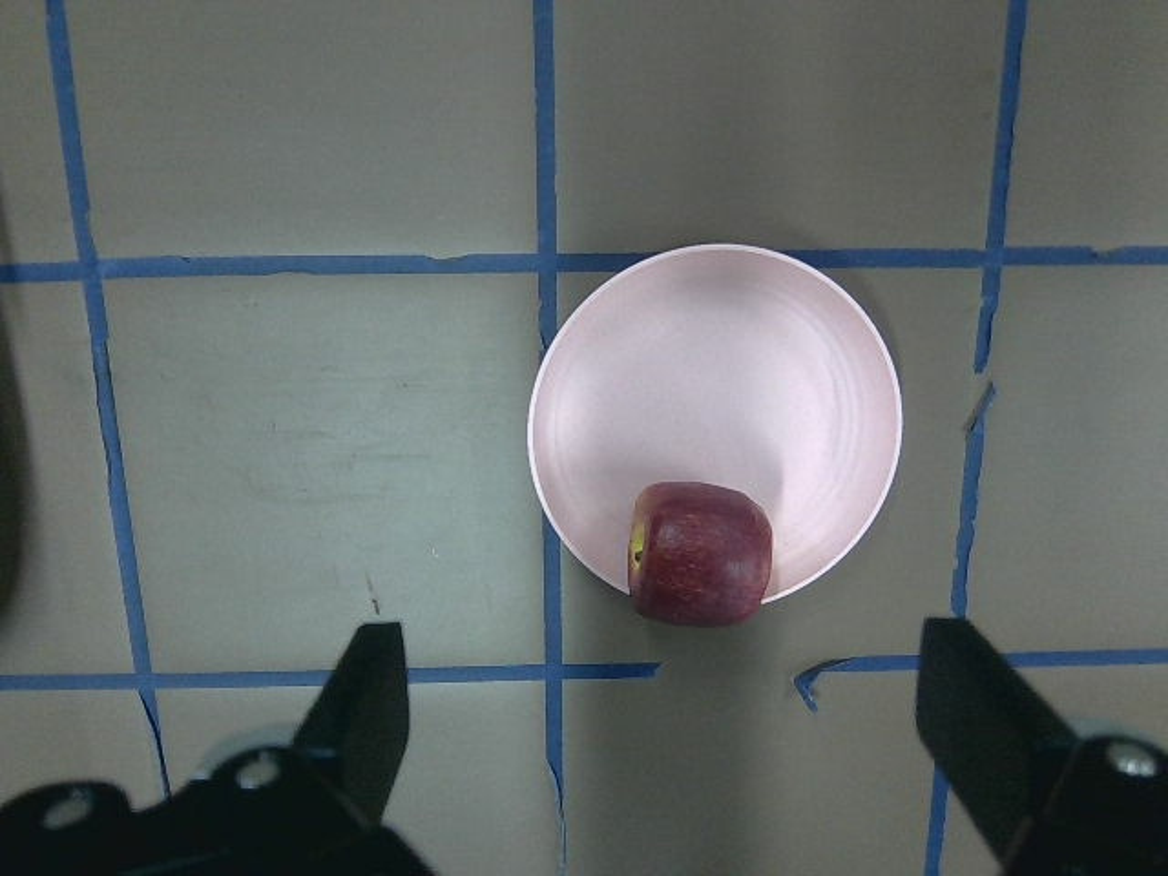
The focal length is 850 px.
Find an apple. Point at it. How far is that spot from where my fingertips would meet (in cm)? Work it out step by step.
Where the fingertips would meet: at (659, 642), depth ≈ 15.9 cm
Apple: at (698, 553), depth ≈ 40.8 cm
Ahead = object depth − fingertip depth = 40.8 − 15.9 = 24.9 cm
Right of the fingertips ≈ 3.6 cm
Down from the fingertips ≈ 1.8 cm
Straight-line distance = √(ahead² + right² + down²) = √(24.9² + 3.6² + 1.8²) = 25.2 cm
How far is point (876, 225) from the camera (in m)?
0.456
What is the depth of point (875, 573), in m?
0.501
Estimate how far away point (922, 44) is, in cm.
43.6
